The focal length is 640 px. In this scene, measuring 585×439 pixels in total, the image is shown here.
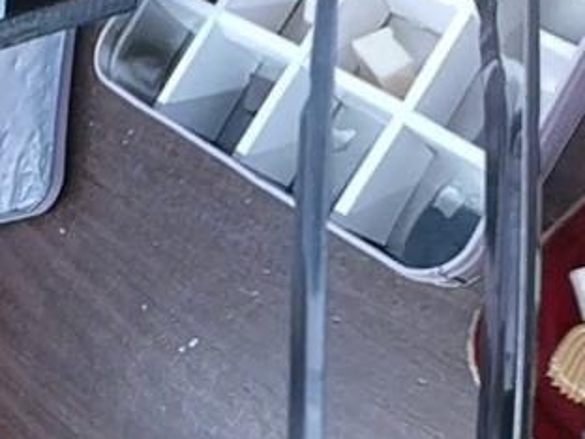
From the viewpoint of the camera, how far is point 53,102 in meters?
0.335

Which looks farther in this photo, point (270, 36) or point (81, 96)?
point (81, 96)

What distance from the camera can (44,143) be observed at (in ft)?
1.095

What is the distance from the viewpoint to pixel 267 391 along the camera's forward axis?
0.267 metres

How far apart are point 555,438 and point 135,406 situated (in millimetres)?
191

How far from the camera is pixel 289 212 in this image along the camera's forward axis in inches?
10.76

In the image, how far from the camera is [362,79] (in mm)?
231

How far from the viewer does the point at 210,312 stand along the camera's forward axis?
0.282 meters

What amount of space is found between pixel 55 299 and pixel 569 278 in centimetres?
25.1

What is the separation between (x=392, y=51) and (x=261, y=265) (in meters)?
0.107

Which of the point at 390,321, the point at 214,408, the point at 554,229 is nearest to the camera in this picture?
the point at 554,229

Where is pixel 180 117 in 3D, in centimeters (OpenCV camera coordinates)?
(-4.5, -4.1, 25.3)

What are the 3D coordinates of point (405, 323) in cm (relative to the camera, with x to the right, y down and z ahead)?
(4.5, 4.1, 24.7)

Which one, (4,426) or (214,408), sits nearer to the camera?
(214,408)

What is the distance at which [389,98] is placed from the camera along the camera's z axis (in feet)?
0.686

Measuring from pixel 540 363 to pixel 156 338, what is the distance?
17.2cm

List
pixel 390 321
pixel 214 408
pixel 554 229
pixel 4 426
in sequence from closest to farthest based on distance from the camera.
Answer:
pixel 554 229
pixel 390 321
pixel 214 408
pixel 4 426

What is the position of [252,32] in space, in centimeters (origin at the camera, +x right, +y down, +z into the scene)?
(-1.6, -7.0, 23.3)

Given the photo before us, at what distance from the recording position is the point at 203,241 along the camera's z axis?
28.9cm

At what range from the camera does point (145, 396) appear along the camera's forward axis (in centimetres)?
29.1

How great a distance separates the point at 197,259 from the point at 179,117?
0.228 feet

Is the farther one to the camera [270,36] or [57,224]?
[57,224]

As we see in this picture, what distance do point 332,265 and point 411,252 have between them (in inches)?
1.35
